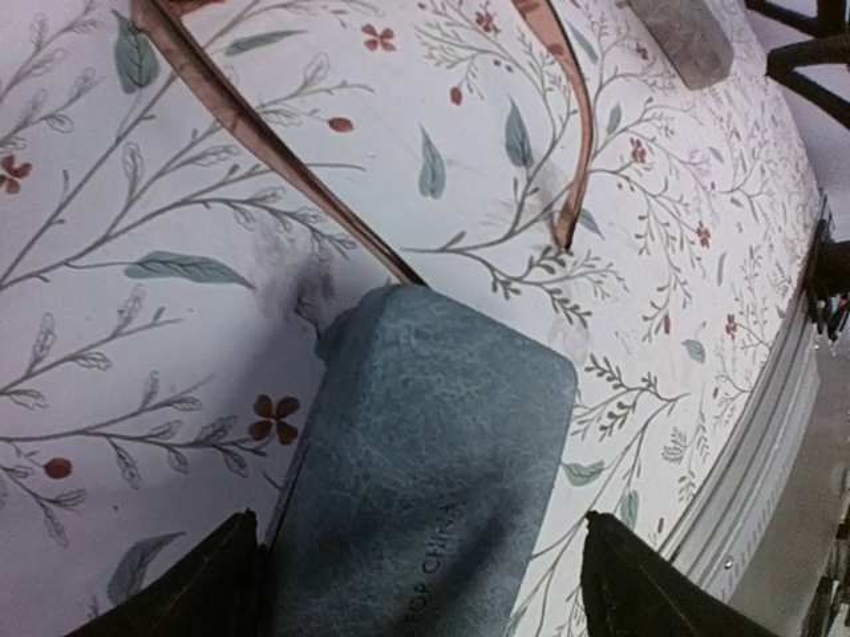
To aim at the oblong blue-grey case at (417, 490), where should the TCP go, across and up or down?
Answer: left: 0.001 m and up: 0.012 m
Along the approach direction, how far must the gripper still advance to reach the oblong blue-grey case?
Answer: 0.005 m
